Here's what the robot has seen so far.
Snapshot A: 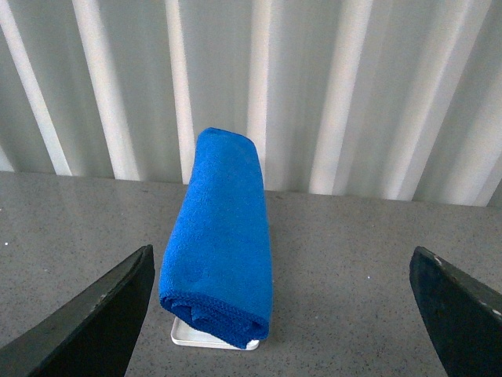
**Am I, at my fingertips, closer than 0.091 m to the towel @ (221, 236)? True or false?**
False.

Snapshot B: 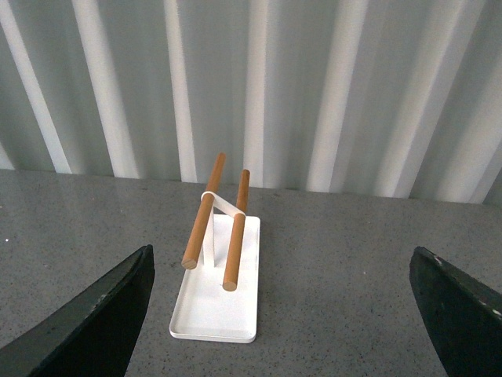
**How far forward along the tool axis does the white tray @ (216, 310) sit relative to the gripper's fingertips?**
0.198 m.

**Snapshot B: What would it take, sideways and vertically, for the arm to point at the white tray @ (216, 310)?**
0.053 m left, then 0.266 m down.

